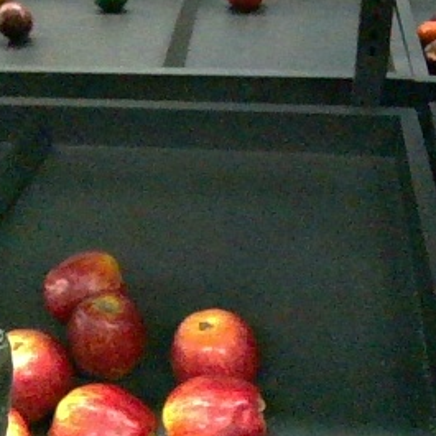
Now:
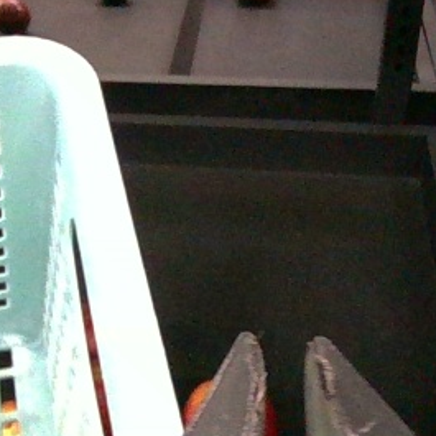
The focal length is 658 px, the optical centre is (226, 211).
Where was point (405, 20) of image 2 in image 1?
[377, 8]
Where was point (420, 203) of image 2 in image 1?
[394, 175]
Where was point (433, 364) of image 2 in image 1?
[402, 307]
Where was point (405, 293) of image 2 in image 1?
[378, 250]
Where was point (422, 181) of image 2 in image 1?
[396, 156]
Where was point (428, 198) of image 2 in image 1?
[401, 169]
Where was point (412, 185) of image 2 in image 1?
[387, 161]
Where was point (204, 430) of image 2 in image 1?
on the gripper
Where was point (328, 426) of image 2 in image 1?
on the gripper
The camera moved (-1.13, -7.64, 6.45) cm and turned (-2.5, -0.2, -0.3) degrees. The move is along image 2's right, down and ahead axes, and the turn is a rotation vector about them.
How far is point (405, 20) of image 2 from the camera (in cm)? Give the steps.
Same point in image 1: (377, 8)
Lens distortion: small
Corrected for the turn = (377, 8) rotated by (2.5, 0.2, 0.3) degrees = (383, -23)
Shift in y = -23 - 20 = -43 px
Pixels from centre = -23 - 211 = -234 px
Depth = (focal length × move down - pixels from centre × move ahead) / shift = (658 × (-7.64) - (-234) × 6.45) / (-43) = (-5027.12 - (-1509.3)) / (-43) = -3517.82 / (-43) = 81.8 cm
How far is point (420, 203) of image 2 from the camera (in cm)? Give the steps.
Same point in image 1: (394, 175)
Lens distortion: small
Corrected for the turn = (394, 175) rotated by (2.5, 0.2, 0.3) degrees = (397, 147)
Shift in y = 147 - 203 = -56 px
Pixels from centre = 147 - 211 = -64 px
Depth = (focal length × move down - pixels from centre × move ahead) / shift = (658 × (-7.64) - (-64) × 6.45) / (-56) = (-5027.12 - (-412.8)) / (-56) = -4614.32 / (-56) = 82.4 cm
